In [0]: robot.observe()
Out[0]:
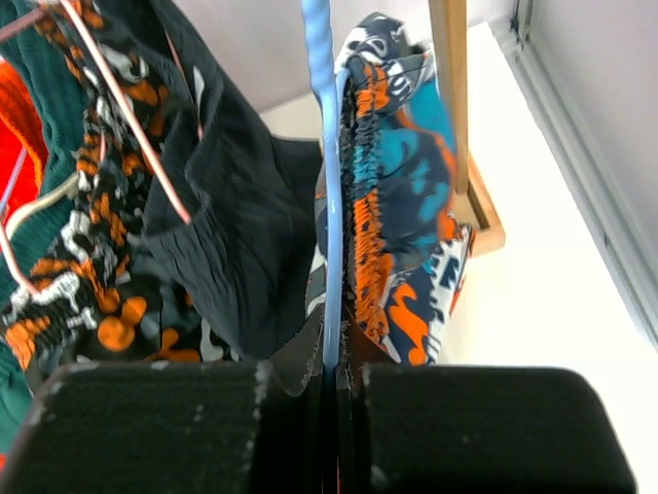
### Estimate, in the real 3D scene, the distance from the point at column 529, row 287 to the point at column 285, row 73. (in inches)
Somewhere around 20.8 in.

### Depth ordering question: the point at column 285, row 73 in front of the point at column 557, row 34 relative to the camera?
No

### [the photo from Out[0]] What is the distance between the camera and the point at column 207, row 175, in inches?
The depth is 9.7 in.

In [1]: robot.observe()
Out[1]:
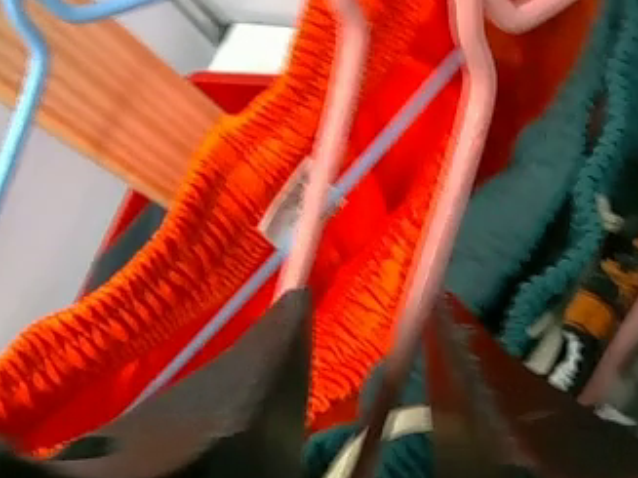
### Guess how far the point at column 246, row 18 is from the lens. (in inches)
I'd say 33.3 in.

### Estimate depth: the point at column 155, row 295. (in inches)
9.1 in or so.

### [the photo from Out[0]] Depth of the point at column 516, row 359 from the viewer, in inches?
20.4 in from the camera.

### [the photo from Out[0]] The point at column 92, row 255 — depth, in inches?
Roughly 11.0 in.

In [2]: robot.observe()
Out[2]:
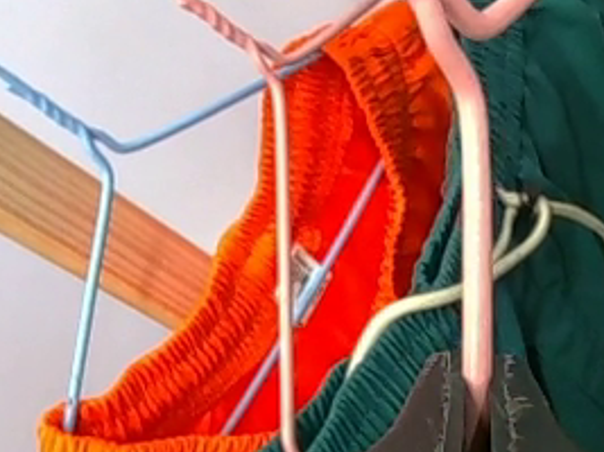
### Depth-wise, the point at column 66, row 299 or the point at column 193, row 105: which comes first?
The point at column 193, row 105 is the nearer one.

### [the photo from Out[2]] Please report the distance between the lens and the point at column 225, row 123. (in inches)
I'd say 31.1 in.

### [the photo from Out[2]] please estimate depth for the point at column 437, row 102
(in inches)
Somewhere near 16.7 in.

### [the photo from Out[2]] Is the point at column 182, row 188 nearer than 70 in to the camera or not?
Yes

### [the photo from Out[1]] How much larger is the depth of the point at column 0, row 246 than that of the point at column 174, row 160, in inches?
by 19.5 in

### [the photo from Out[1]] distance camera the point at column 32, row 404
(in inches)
Approximately 8.6 in.

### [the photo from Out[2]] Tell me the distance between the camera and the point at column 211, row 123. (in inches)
It's 31.2 in away.

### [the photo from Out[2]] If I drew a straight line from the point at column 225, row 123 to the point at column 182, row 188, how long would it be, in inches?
It comes to 4.2 in.

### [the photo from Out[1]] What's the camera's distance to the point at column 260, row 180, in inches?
The depth is 9.5 in.

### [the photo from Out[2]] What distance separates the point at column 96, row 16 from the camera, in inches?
28.6 in.

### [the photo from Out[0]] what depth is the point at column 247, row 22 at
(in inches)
The point at column 247, row 22 sits about 23.3 in away.

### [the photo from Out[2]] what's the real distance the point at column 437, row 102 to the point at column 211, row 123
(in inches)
15.5 in or so.

